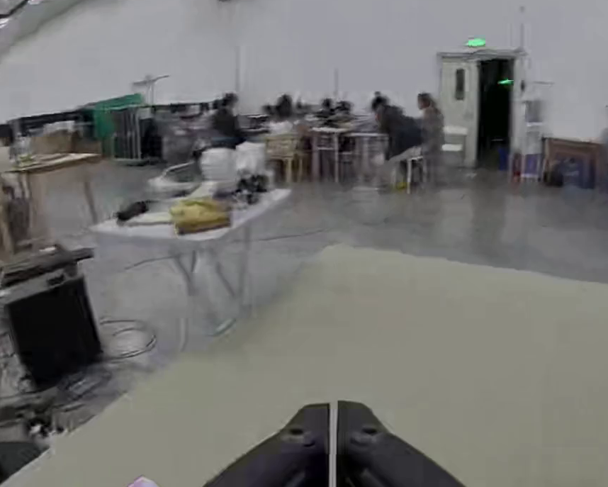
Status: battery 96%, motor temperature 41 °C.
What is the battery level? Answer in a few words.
96%
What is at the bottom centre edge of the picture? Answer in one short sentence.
It is the dark gripper, with its two jaws close together.
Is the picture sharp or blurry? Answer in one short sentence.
The picture is blurry, especially the people and furniture in the background.
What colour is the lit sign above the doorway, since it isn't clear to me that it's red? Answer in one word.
Green
Find out if the point at <50, 325> is farther than 0.7 m from the camera
Reply YES or NO.
YES.
